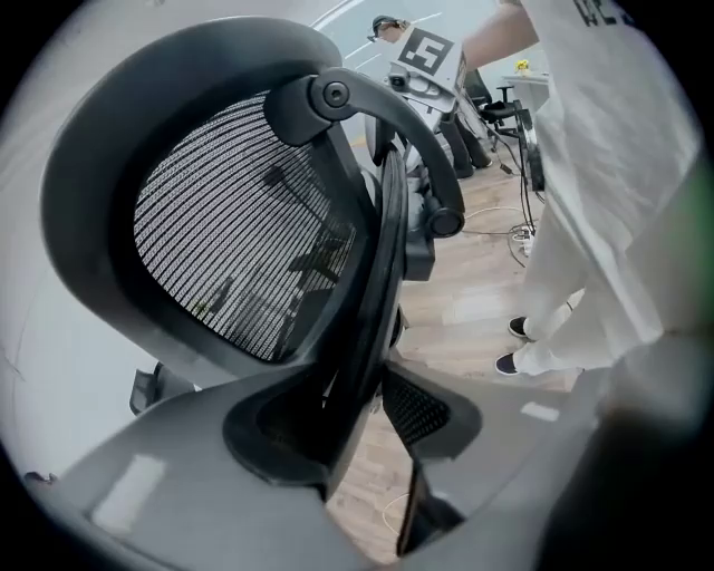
i need the depth for the spot at (423, 359) -> Maybe 0.893 m.
From where this photo was taken, how far away is the spot at (484, 278)? -> 0.906 m from the camera.
Does the spot at (442, 278) lie beyond 0.6 m of the camera? Return a boolean. -> True
Would the spot at (425, 299) be more than 0.6 m from the camera in this shot? Return a boolean. -> True
